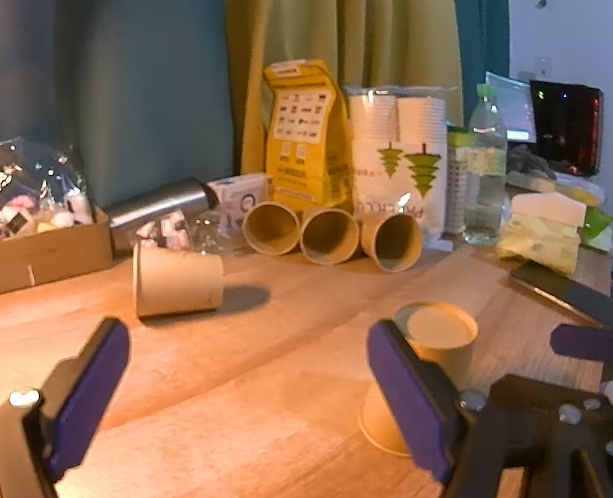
Q: quick q: the surface at (150, 80) farther from cam than the surface at (176, 401)? (Y/N)
A: Y.
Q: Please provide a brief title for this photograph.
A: Paper Cups on a Wooden Table
Q: What's the distance to the cardboard box located at (13, 256) from the camera position?
A: 32.5 cm.
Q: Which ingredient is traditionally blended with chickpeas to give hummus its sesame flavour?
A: Tahini
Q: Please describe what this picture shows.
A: A robotic gripper is positioned over a wooden table holding several brown paper cups, a yellow package, a clear bottle and other items, with blue and yellow curtains behind.
Q: Give the 3D distance separating the surface at (150, 80) and the cardboard box located at (13, 256).
A: 30.3 cm.
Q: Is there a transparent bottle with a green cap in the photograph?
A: Yes, there is.
